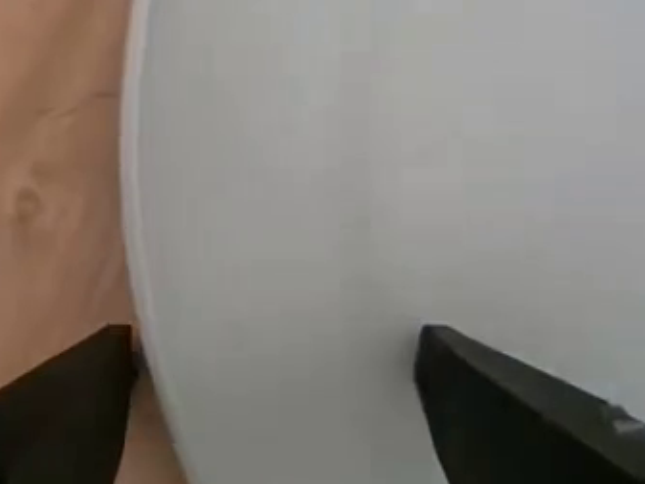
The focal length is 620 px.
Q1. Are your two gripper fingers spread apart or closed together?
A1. Spread apart

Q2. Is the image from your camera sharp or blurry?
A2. Blurry

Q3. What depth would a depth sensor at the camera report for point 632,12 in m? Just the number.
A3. 0.130

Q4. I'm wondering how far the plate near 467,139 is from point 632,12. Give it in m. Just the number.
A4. 0.043

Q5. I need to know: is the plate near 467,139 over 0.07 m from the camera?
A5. Yes

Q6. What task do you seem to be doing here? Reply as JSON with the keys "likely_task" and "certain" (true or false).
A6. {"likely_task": "handling a pale, flat object with a curved edge on a wooden surface", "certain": false}

